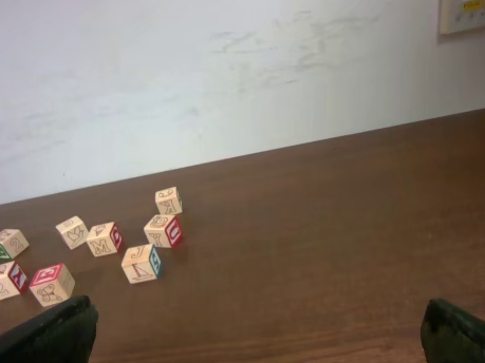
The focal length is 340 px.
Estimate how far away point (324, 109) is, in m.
0.598
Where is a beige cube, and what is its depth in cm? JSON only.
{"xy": [73, 231], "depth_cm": 45.8}
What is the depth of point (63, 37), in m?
0.519
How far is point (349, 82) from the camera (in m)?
0.578
